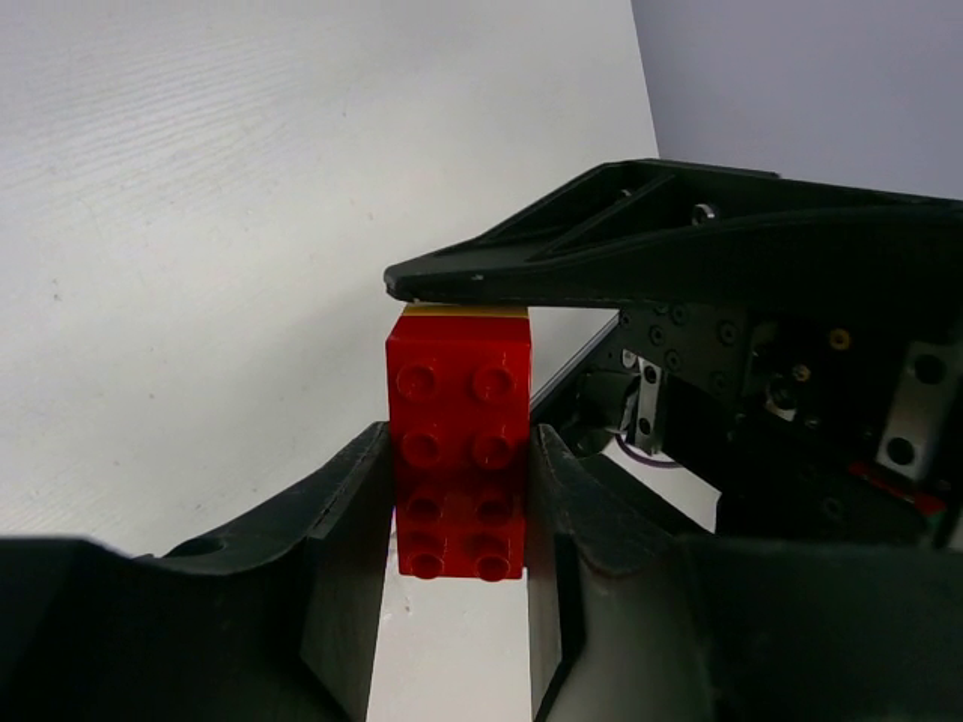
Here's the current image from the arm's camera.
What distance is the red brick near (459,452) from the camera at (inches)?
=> 5.2 inches.
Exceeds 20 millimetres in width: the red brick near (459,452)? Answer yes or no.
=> yes
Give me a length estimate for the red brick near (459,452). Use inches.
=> 2.6 inches.
